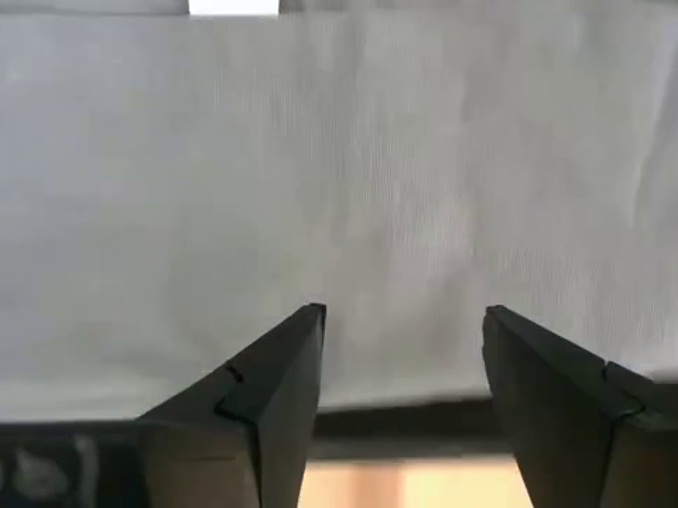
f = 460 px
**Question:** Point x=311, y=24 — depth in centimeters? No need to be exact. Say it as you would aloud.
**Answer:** Thirteen centimetres

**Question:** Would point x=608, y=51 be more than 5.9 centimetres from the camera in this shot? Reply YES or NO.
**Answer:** YES

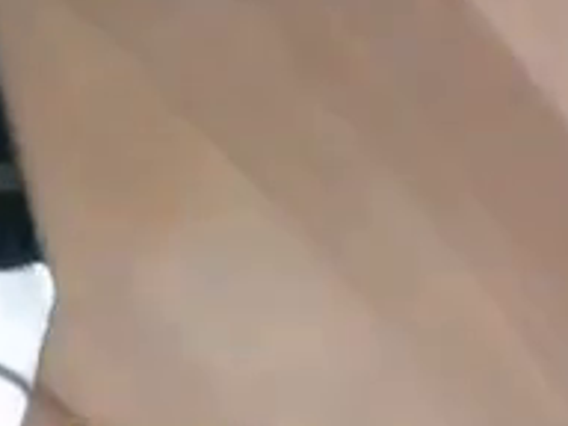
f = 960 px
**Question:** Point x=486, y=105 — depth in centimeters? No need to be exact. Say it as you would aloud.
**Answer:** Seventeen centimetres

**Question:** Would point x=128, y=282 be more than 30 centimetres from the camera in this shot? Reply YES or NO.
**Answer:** NO

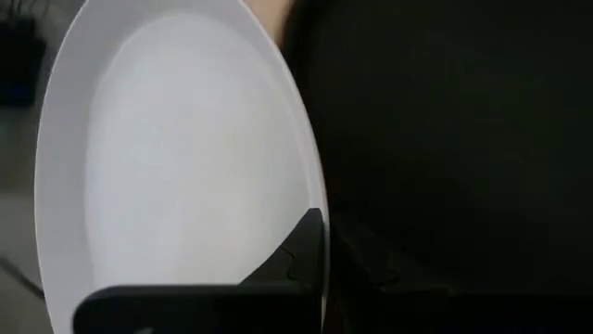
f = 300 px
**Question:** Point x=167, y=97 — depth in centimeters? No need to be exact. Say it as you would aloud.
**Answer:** Nineteen centimetres

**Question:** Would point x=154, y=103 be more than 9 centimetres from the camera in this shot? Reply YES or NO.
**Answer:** YES

